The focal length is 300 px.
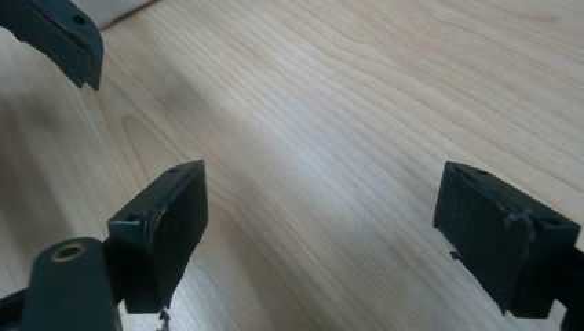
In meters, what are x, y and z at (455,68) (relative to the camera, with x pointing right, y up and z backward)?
(0.089, 0.053, -0.162)

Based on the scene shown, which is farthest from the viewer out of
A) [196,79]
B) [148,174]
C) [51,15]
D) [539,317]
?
[196,79]

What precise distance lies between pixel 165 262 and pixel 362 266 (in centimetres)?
7.7

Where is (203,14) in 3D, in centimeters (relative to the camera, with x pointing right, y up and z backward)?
(-5.8, 9.9, -19.6)

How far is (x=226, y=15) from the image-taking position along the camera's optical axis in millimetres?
194

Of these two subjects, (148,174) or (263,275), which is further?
(148,174)

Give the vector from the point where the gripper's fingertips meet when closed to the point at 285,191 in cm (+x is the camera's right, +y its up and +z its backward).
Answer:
(-1.1, -0.5, -2.1)

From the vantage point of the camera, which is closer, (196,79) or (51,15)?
(51,15)

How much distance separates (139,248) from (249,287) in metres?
0.06

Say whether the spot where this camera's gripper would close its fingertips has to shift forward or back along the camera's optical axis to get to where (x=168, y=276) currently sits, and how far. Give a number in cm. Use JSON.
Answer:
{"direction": "back", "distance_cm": 4.4}

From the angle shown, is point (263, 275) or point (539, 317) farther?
point (263, 275)

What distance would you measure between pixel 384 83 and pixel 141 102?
0.13 metres

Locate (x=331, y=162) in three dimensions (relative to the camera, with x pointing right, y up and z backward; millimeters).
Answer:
(18, 1, -139)

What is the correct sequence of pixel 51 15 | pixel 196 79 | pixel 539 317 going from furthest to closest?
pixel 196 79, pixel 51 15, pixel 539 317

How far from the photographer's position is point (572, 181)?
12.8cm

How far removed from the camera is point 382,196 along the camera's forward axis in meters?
0.13

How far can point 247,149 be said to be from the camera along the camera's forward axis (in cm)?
14.5

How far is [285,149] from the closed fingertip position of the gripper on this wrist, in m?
0.04

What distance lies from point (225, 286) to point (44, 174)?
108 mm

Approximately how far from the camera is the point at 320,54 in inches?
6.81

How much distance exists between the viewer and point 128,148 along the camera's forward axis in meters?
0.15

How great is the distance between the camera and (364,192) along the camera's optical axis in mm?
131

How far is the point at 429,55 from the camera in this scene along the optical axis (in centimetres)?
16.8

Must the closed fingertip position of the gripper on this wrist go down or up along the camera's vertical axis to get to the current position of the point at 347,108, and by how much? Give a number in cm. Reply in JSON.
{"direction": "up", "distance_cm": 3.6}

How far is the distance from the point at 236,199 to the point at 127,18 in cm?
15.6

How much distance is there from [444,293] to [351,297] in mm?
34

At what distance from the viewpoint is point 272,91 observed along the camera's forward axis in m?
0.16
